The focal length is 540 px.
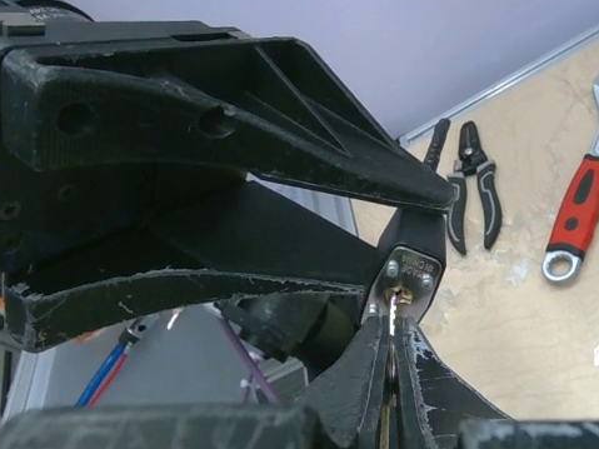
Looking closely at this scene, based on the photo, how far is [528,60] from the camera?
0.657 m

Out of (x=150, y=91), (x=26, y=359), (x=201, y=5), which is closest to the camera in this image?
(x=150, y=91)

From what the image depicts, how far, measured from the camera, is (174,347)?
0.697 meters

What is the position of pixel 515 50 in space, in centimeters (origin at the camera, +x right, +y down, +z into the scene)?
(26.9, -21.8, 64.6)

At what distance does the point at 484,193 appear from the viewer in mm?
527

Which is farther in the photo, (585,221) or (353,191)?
(585,221)

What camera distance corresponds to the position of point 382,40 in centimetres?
63.2

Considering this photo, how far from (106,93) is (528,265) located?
42.4 centimetres

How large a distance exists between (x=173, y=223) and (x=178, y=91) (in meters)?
0.059

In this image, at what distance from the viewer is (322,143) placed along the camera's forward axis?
0.555ft

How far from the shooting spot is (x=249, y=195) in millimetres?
210

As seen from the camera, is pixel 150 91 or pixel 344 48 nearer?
pixel 150 91

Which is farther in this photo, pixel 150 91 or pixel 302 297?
pixel 302 297

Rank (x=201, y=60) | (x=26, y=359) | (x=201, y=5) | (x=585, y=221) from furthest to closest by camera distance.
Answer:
1. (x=26, y=359)
2. (x=201, y=5)
3. (x=585, y=221)
4. (x=201, y=60)

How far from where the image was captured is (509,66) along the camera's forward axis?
660 millimetres

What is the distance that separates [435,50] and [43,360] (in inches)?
27.73

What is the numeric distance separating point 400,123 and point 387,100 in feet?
0.135

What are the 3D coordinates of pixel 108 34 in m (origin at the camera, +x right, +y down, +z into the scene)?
(-0.048, -0.049, 0.151)

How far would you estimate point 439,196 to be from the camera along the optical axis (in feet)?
0.547

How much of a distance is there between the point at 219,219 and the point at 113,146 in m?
0.063

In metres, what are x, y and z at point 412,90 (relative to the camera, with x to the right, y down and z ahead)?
(0.143, -0.170, 0.680)

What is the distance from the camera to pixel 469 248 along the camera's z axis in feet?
1.694

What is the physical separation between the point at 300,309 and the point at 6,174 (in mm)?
328
